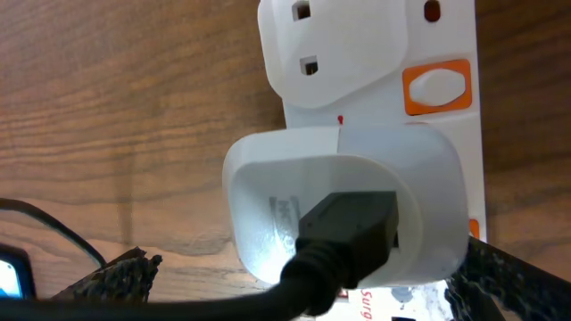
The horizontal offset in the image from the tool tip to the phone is 8.4 in to the left.
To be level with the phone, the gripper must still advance 3.8 in.
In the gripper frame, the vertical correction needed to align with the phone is 4.4 in down.
